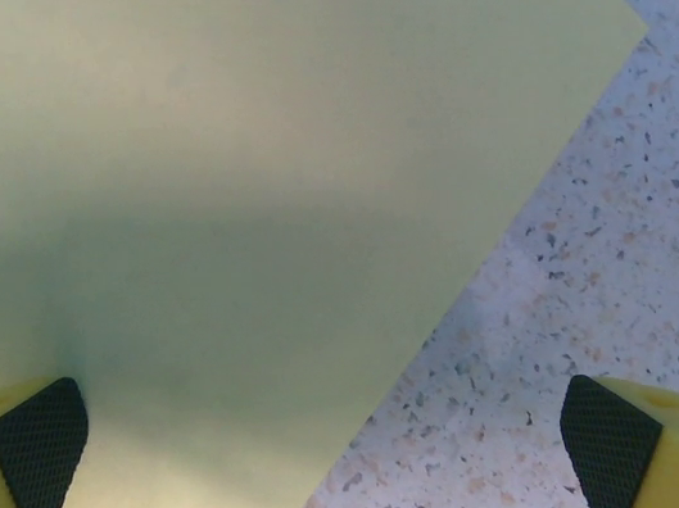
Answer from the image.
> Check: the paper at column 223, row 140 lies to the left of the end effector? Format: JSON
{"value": true}
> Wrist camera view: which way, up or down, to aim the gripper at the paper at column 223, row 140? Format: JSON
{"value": "up"}
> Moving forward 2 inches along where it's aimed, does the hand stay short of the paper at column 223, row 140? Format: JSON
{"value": false}
